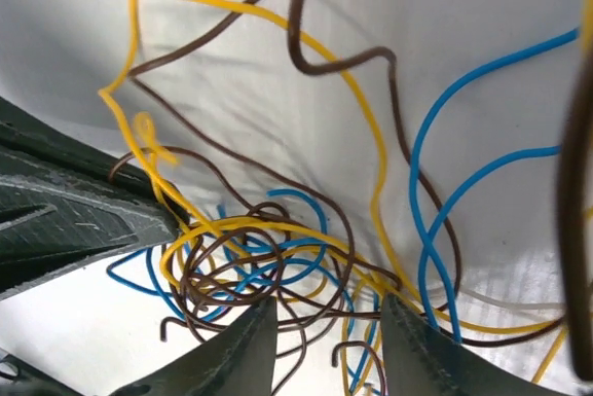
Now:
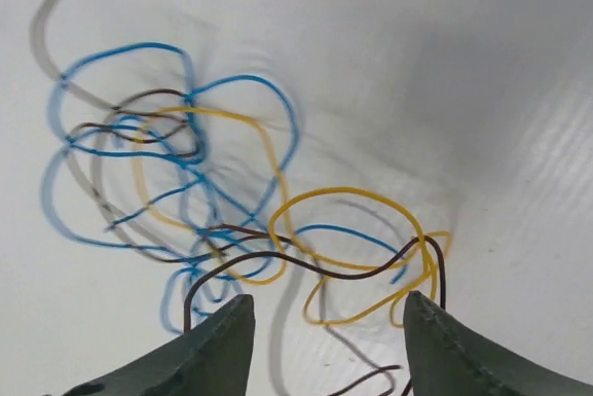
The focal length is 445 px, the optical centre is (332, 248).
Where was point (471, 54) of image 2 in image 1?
out of view
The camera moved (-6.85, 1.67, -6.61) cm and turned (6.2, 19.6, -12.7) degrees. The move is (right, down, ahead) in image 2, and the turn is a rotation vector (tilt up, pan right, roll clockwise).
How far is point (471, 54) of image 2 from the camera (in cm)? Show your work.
In image 1: out of view, so can't triangulate
Depth by eye ~ 16.3 cm
